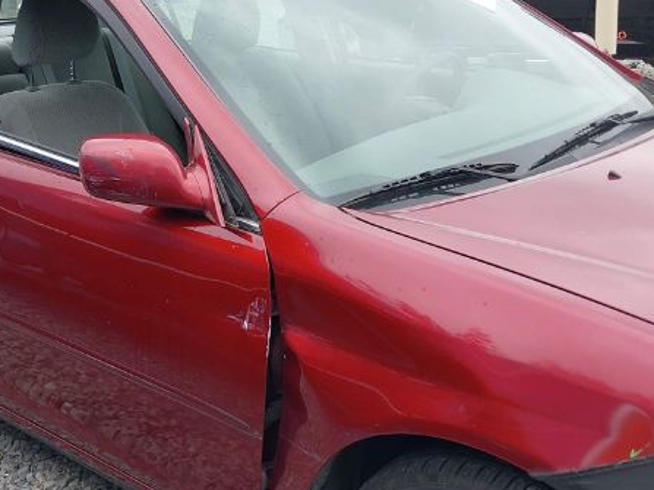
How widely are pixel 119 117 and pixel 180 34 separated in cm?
47

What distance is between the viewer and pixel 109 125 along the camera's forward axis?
2.77 metres

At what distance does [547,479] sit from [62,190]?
4.50 ft

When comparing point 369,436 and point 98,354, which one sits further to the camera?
point 98,354

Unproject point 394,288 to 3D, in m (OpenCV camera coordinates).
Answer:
(0.13, 0.08, 1.89)

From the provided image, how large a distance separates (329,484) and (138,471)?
64 centimetres

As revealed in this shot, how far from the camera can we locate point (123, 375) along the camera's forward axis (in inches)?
94.0

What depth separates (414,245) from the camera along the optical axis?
1.93 meters

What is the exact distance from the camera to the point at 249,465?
7.12ft

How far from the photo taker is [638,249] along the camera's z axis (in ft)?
6.31

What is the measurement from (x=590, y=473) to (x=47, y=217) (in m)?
1.45

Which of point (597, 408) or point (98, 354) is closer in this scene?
point (597, 408)

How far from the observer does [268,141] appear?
2222 millimetres

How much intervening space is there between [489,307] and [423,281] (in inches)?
5.5

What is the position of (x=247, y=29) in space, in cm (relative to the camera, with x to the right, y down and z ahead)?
(-20, -55, 253)

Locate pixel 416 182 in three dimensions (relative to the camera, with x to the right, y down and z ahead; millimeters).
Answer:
(194, -138, 2226)

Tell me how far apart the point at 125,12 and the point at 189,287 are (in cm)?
75

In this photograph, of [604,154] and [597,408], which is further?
[604,154]

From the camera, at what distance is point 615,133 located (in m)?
2.61

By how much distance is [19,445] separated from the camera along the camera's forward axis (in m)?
3.28

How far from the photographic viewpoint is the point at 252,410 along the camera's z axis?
2.10 metres
